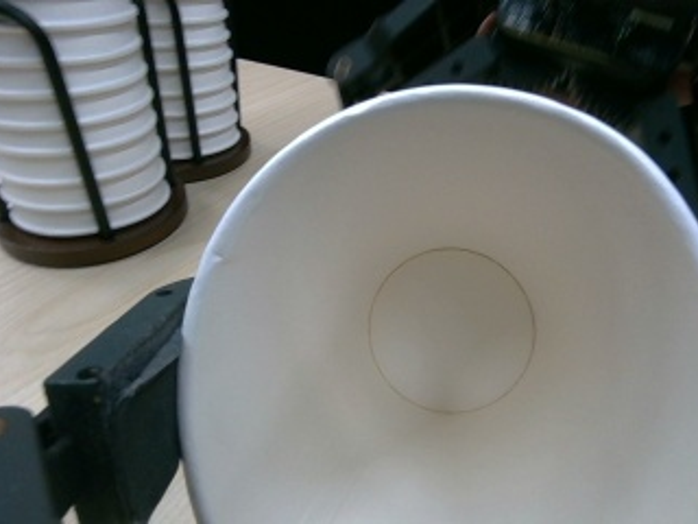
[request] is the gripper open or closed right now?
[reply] partly open, around a cup
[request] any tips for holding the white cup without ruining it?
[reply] grip it gently, since squeezing too hard could crush its thin sides.
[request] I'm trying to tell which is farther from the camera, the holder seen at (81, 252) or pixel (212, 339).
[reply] holder seen at (81, 252)
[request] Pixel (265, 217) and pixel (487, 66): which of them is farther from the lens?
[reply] pixel (487, 66)
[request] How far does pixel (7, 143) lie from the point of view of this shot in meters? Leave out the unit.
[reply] 0.238
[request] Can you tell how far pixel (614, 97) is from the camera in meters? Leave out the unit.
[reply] 0.125
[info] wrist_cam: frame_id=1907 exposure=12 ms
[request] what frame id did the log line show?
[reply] the log line shows frame id 1907.
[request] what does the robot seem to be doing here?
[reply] handling a paper cup
